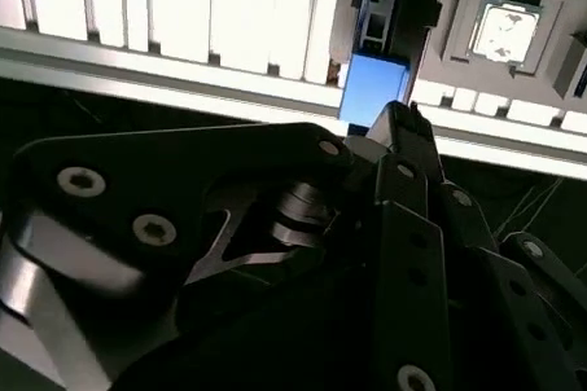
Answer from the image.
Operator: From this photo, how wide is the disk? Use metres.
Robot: 0.020m
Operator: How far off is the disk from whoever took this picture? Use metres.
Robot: 0.179m
